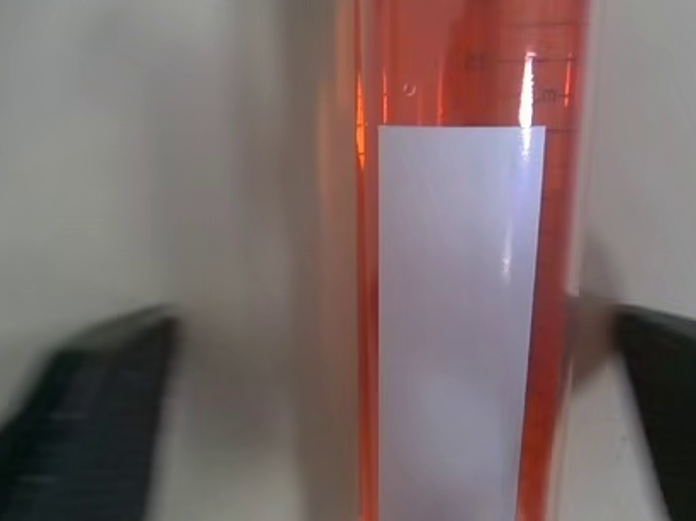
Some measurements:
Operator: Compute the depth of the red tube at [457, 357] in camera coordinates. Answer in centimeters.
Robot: Close to 8.0 centimeters.
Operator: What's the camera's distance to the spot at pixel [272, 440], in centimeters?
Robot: It's roughly 11.0 centimeters from the lens.
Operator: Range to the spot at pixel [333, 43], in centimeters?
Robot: About 9.9 centimeters.
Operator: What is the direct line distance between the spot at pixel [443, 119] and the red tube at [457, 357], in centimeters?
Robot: roughly 2.8 centimeters
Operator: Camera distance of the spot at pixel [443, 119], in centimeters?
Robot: Close to 7.6 centimeters.
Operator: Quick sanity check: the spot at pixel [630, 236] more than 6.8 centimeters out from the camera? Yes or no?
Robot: Yes
